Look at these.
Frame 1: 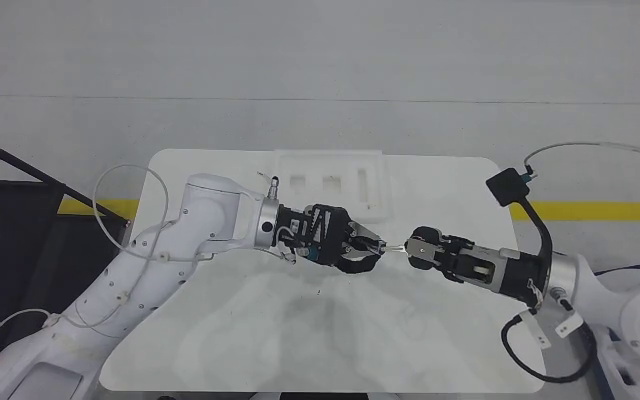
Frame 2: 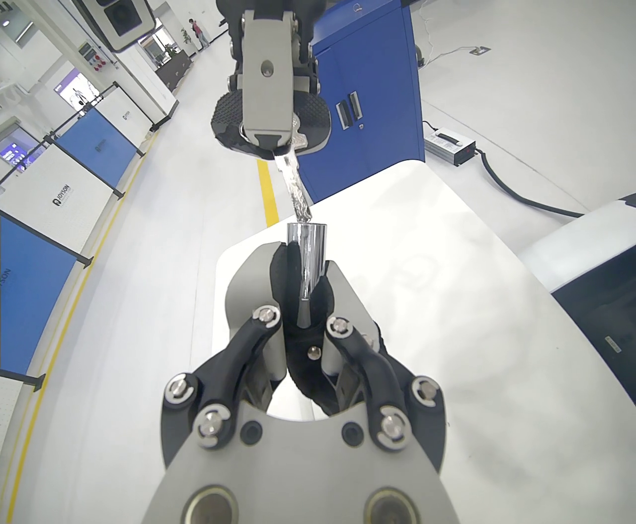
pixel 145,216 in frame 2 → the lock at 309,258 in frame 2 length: 3.27 metres
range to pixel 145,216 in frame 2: 2.73 metres
